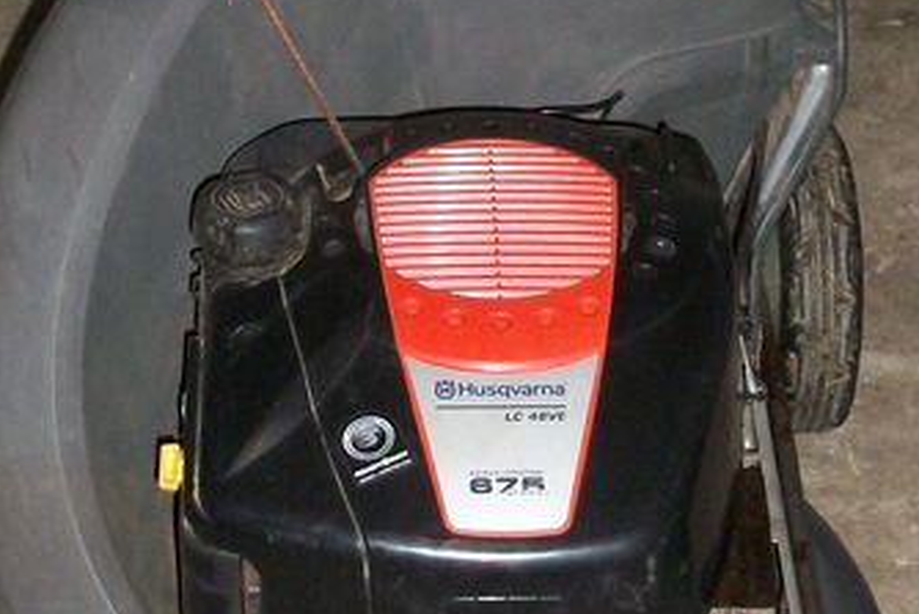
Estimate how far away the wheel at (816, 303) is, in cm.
201.2
